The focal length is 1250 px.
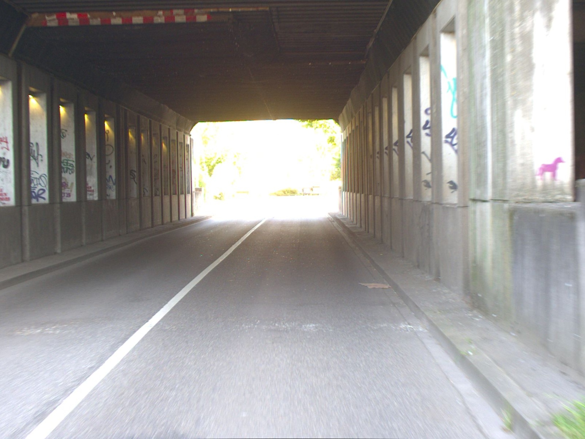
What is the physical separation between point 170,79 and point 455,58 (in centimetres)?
2047

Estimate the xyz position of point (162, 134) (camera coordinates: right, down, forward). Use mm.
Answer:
(-4635, -3007, 44602)

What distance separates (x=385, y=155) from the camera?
107 feet

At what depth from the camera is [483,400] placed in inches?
360

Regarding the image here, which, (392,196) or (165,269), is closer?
(165,269)

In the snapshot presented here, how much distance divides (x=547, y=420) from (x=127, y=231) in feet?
94.6

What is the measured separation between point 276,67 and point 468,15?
18.5 m

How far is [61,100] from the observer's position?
27.0 metres

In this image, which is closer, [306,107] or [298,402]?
[298,402]

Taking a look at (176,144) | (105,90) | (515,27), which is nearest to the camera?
(515,27)

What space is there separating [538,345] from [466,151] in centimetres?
665

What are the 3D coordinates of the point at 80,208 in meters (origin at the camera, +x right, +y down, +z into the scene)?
(-4.82, -0.24, 28.48)

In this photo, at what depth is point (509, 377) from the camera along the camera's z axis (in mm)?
9284

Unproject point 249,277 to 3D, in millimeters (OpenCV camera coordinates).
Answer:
(-700, 933, 20425)

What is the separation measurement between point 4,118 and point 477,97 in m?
11.3

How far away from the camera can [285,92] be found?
4251 centimetres

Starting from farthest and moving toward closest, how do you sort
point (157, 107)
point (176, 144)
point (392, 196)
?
point (176, 144) > point (157, 107) > point (392, 196)

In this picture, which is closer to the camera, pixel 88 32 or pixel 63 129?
pixel 88 32

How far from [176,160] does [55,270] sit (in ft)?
89.5

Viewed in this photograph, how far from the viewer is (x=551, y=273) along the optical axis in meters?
9.97

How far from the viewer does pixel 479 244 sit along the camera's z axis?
48.3ft

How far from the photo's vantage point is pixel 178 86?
1500 inches

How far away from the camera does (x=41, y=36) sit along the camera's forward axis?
24.1 metres
